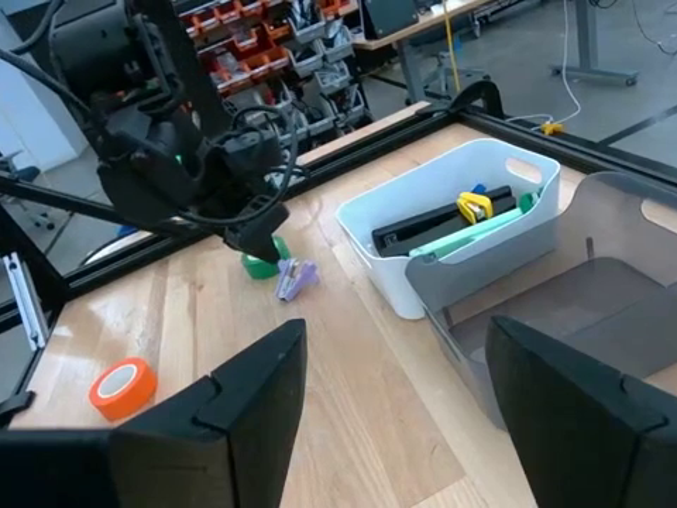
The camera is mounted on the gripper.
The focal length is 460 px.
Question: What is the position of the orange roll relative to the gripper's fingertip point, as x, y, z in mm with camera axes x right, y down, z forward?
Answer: (-242, 115, 349)

